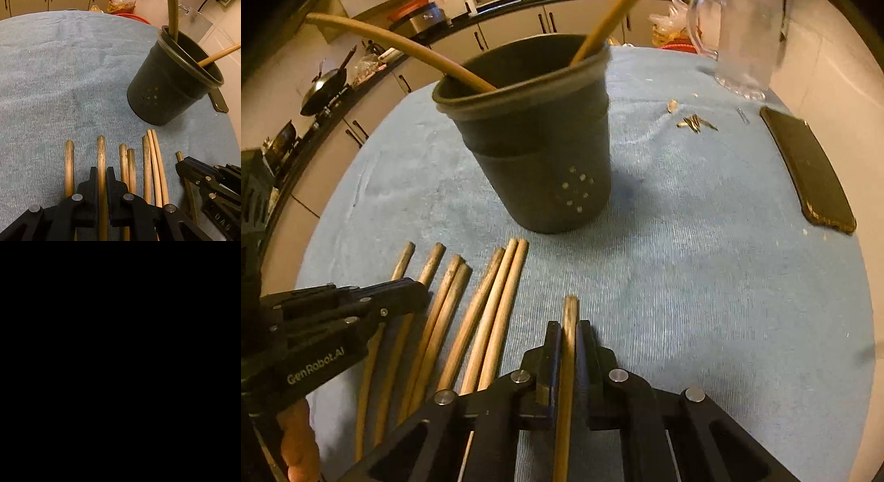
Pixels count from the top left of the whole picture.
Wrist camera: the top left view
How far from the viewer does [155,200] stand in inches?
4.88

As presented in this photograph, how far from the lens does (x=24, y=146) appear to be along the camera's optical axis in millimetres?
111

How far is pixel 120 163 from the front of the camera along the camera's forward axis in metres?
0.140

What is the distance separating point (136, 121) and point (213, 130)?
189 mm

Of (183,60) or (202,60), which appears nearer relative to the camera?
(183,60)

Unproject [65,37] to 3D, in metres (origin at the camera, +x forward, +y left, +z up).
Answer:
(0.207, 0.095, 0.161)

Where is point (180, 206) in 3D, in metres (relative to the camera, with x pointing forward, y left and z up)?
(0.142, -0.085, -0.108)

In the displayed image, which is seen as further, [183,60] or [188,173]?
[188,173]

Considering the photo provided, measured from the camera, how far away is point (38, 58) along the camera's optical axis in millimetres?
166

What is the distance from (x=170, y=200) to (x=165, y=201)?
2.7cm

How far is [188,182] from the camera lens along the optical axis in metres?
0.154

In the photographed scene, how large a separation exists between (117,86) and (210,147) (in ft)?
0.655

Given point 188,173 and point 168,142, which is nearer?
point 188,173

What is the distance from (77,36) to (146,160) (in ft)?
0.810

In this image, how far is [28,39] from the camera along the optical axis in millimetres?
180

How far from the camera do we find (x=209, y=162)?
0.641 feet

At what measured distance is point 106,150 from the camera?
14.1 centimetres
